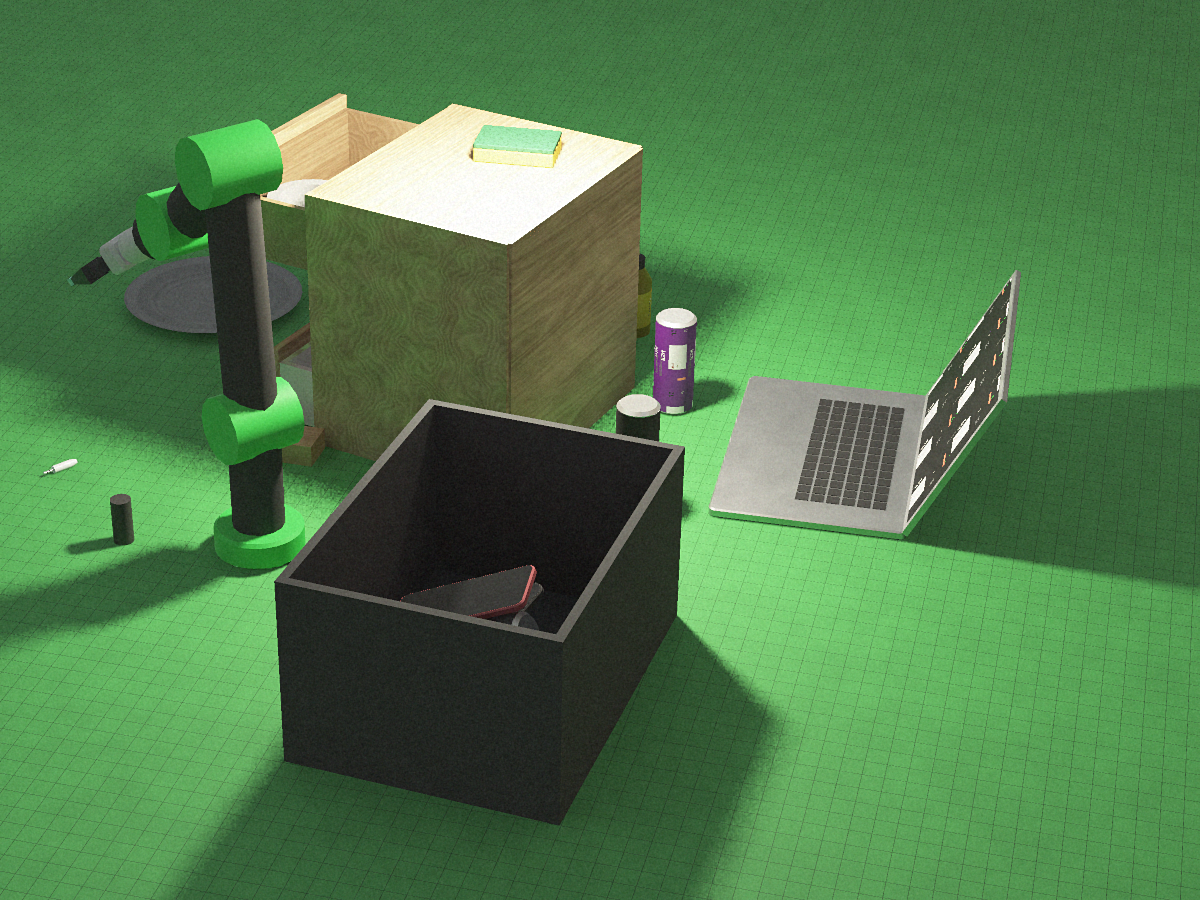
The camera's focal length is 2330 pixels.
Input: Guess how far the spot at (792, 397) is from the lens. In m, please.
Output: About 3.08 m
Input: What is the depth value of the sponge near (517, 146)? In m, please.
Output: About 2.88 m
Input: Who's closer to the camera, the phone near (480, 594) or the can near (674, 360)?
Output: The phone
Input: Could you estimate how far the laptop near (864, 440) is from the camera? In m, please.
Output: About 2.98 m
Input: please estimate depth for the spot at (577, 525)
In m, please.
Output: About 2.62 m
